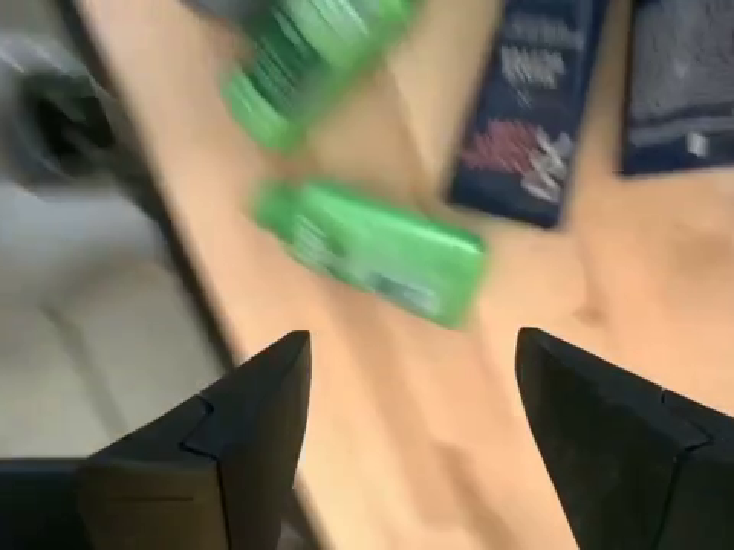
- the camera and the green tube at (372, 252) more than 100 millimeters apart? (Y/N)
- Y
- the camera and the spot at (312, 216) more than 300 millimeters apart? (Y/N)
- N
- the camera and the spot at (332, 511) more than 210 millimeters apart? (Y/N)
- Y
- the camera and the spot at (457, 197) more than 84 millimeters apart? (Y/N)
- Y
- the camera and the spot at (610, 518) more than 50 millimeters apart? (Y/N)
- Y
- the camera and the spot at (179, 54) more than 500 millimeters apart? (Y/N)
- N
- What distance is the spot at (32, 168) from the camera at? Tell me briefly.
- It's roughly 225 millimeters from the lens.
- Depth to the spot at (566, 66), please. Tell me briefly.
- I'd say 147 millimeters.
